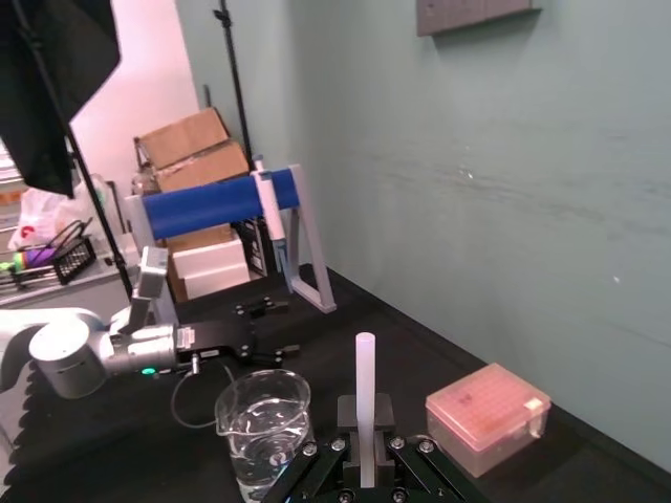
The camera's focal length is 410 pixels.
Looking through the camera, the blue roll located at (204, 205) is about 66.7 cm away.
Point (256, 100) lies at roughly 175.5 cm from the camera.
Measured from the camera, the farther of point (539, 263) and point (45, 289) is point (45, 289).
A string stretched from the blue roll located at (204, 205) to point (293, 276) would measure 28.7 cm.
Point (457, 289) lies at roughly 103.0 cm from the camera.
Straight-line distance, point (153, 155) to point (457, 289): 138.6 cm.
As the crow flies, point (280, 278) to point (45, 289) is 73.6 cm.
